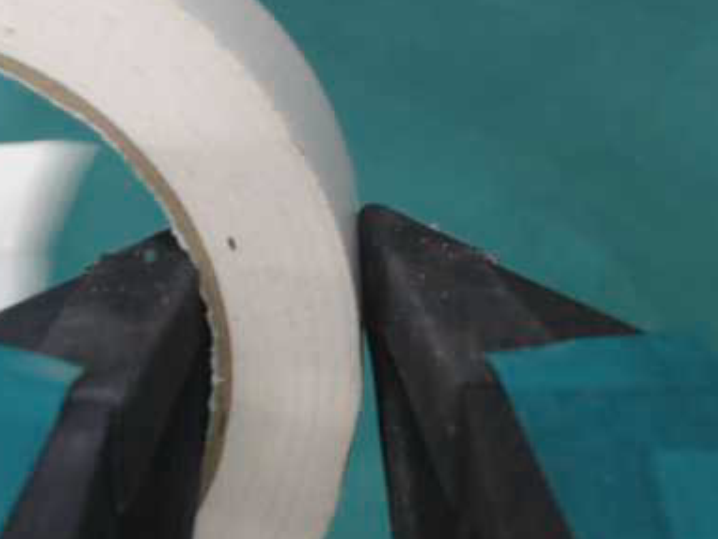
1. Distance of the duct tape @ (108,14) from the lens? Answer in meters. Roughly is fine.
Measured from the camera, the duct tape @ (108,14) is 0.12 m away.
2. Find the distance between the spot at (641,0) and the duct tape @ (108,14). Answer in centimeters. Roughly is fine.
The 3D distance between the spot at (641,0) and the duct tape @ (108,14) comes to 22 cm.
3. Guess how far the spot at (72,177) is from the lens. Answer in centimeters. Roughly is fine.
From the lens, the spot at (72,177) is about 37 cm away.
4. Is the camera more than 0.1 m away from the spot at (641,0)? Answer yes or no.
yes
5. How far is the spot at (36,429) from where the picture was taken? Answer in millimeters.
The distance between the lens and the spot at (36,429) is 78 mm.
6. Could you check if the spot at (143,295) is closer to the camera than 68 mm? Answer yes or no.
no
